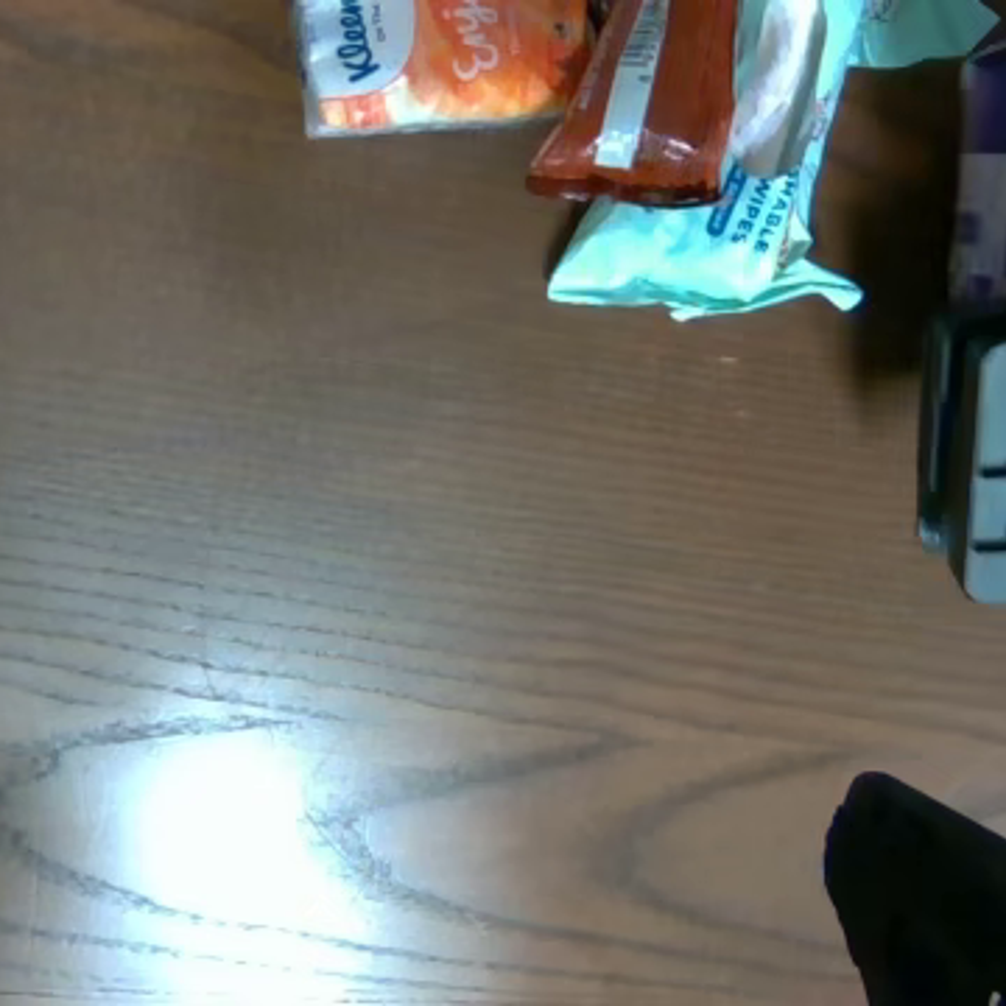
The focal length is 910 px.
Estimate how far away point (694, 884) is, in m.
0.32
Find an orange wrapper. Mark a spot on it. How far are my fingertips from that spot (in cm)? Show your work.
Where the fingertips would meet: at (384, 826), depth ≈ 9.5 cm
Orange wrapper: at (420, 65), depth ≈ 22.1 cm
Ahead = object depth - fingertip depth = 22.1 - 9.5 = 12.6 cm
Right of the fingertips ≈ 0.8 cm
Down from the fingertips ≈ -14.1 cm
Distance = √(ahead² + right² + down²) = √(12.6² + 0.8² + (-14.1)²) = 18.9 cm
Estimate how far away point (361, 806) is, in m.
0.29
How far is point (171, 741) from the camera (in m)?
0.28
